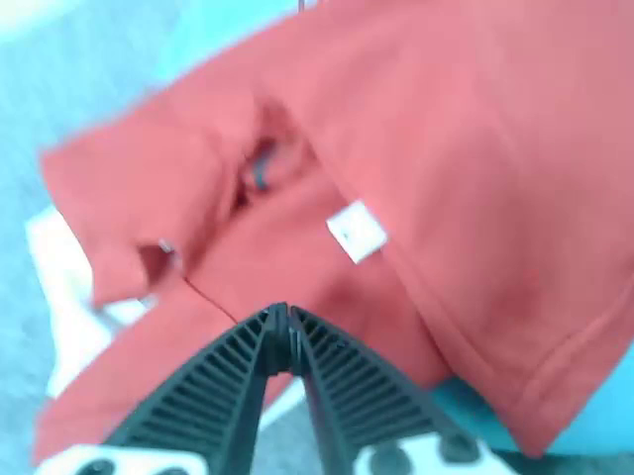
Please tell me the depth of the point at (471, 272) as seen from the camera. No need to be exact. 14 centimetres
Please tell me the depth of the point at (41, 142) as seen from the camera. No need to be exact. 32 centimetres
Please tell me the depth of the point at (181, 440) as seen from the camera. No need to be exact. 8 centimetres
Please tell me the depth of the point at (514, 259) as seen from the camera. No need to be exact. 14 centimetres
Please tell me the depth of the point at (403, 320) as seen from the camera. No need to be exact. 14 centimetres
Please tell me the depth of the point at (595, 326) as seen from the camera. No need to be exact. 14 centimetres
